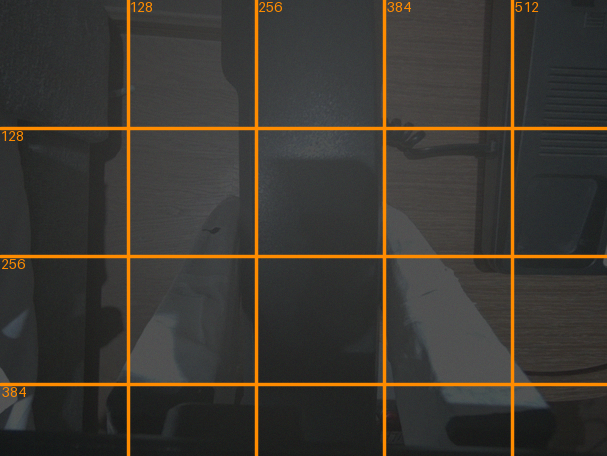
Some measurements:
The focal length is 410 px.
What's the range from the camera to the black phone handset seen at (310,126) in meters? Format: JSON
{"answer_m": 0.089}
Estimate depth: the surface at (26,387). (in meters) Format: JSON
{"answer_m": 0.474}
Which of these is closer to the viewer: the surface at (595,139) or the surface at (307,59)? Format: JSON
{"answer": "surface at (307,59)"}
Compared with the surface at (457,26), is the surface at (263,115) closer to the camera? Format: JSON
{"answer": true}
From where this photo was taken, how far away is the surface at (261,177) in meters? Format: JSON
{"answer_m": 0.089}
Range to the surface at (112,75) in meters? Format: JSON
{"answer_m": 0.804}
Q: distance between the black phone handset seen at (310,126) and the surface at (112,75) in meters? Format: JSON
{"answer_m": 0.863}
